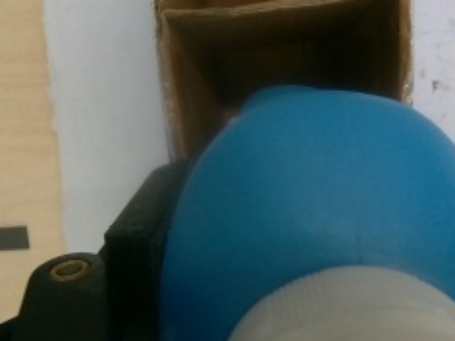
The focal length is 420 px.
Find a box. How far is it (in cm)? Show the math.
Location: (284, 2)
Edge pixels: (159, 45), (409, 22)
Span in pixels = √((409 - 159)² + (45 - 22)²) = 251 px
Real span ≈ 9.7 cm
Distance from the camera = focal length × real span / span in pixels = 420 × 9.7 / 251 = 16.2 cm
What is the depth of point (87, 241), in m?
0.36
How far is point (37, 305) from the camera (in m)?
0.06
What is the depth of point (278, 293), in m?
0.06
